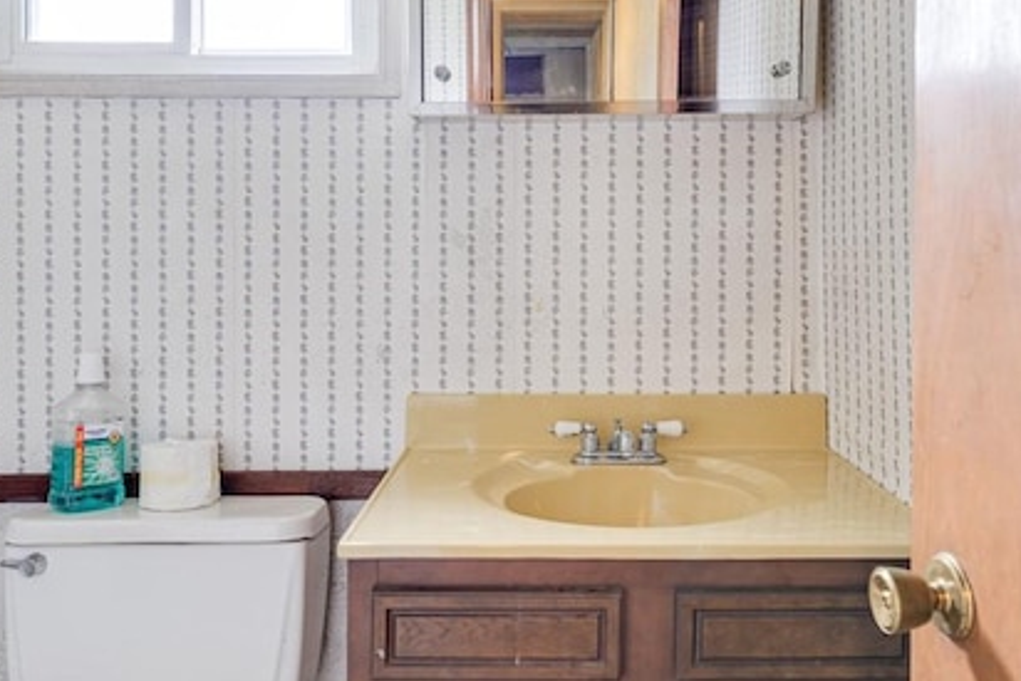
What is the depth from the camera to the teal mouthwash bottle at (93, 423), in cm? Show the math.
Opposite edges: (92, 352), (88, 512)
Real size parallel to the image plane ≈ 26.3 cm
Size in the image = √((92 - 88)² + (512 - 352)²) = 160 px
Focal length ≈ 870 px
Distance = focal length · real size / size in the image = 870 · 26.3 / 160 = 143.0 cm
